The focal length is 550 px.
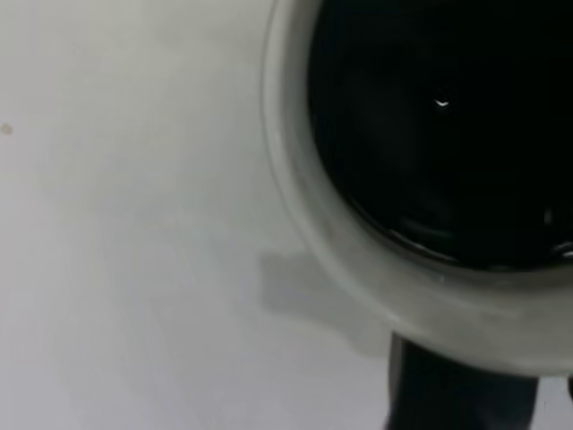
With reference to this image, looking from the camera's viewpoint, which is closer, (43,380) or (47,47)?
(47,47)

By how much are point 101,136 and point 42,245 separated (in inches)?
2.21

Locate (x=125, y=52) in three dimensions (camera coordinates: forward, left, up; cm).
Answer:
(19.3, 5.8, 5.9)

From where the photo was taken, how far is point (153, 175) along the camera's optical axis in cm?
20.6

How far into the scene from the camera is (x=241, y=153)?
7.72 inches

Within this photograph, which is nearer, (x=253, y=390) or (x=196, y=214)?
(x=196, y=214)

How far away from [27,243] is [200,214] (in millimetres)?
78

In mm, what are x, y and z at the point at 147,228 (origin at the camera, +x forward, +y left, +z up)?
(214, 57, -3)

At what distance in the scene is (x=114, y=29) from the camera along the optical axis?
0.19 metres

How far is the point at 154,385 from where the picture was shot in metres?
0.24

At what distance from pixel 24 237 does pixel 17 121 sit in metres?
0.05

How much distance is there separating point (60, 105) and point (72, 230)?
0.05 m

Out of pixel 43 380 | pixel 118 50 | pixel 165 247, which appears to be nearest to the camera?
pixel 118 50

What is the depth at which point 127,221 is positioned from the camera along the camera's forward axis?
0.706 feet

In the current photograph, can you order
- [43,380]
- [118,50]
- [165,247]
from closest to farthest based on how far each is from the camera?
[118,50], [165,247], [43,380]

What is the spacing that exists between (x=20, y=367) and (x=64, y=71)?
138 mm

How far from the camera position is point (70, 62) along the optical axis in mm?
198

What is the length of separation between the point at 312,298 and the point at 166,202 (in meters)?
0.07

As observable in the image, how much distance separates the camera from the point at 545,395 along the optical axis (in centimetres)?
20.2

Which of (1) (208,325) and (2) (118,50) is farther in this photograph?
(1) (208,325)

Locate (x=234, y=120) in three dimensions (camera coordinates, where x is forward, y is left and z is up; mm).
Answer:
(193, 21, 36)

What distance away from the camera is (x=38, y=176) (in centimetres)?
21.7

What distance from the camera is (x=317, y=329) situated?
8.40 inches
